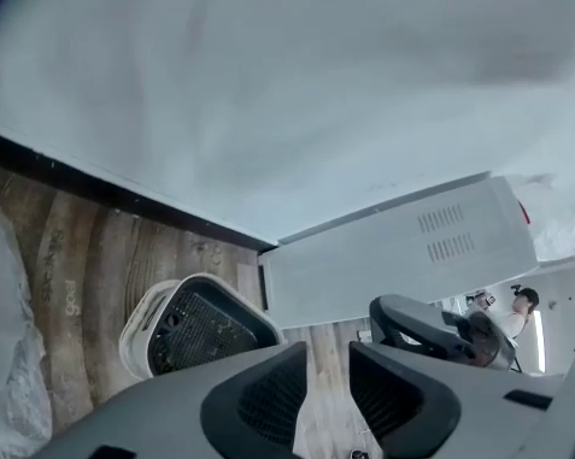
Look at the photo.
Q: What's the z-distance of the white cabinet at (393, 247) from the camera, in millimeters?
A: 416
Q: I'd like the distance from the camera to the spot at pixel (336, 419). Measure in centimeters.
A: 68.5
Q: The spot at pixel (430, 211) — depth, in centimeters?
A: 37.6
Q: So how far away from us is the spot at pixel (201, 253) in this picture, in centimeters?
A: 49.9
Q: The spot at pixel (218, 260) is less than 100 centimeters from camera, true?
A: Yes
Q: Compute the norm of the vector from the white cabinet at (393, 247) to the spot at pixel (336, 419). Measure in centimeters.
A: 108.9
